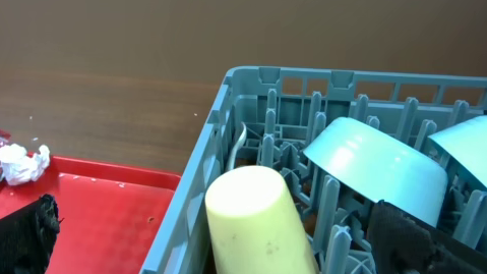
<question>Test item: indicate whether the yellow cup at [259, 240] is located left or right of the gripper.</question>
<answer>right</answer>
<question>Report the distance the yellow cup at [259, 240] lies ahead of the fingertips along the gripper's heading.</question>
<answer>about 7.8 cm</answer>
<question>In the end effector frame, what up/down move lines me up with the yellow cup at [259, 240]?</question>
<answer>down by 9.7 cm</answer>
